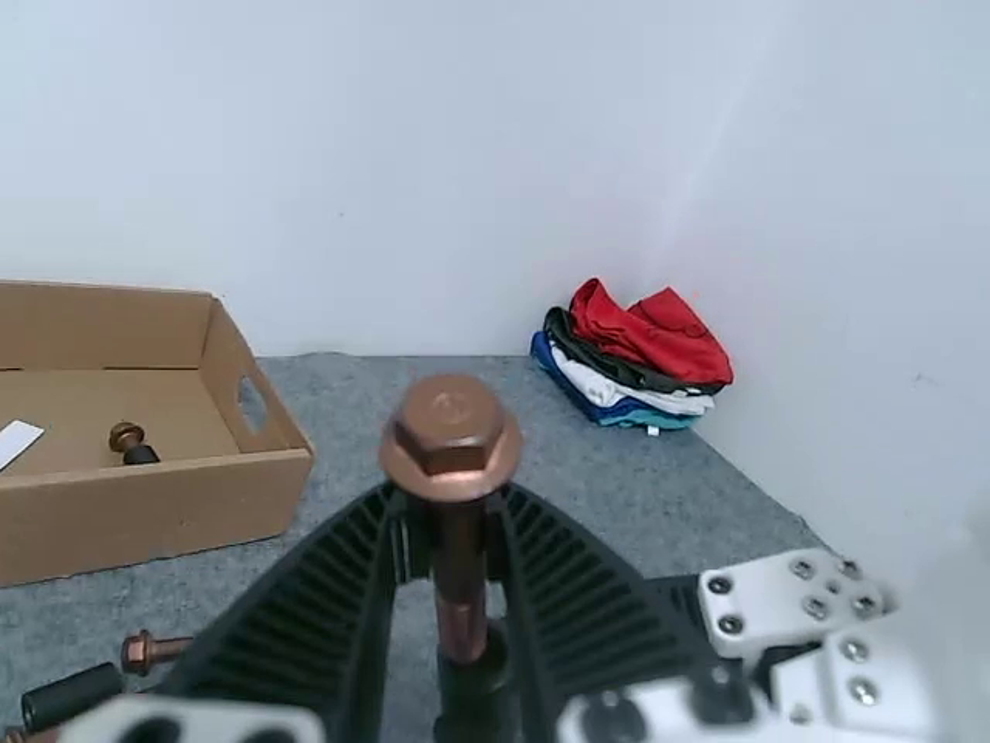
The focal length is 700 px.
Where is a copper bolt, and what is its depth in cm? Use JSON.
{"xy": [143, 650], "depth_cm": 32.2}
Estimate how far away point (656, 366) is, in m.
0.755
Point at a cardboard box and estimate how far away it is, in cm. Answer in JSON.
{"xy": [95, 356], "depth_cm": 48.8}
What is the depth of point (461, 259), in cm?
66.9
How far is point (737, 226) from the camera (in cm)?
76.3
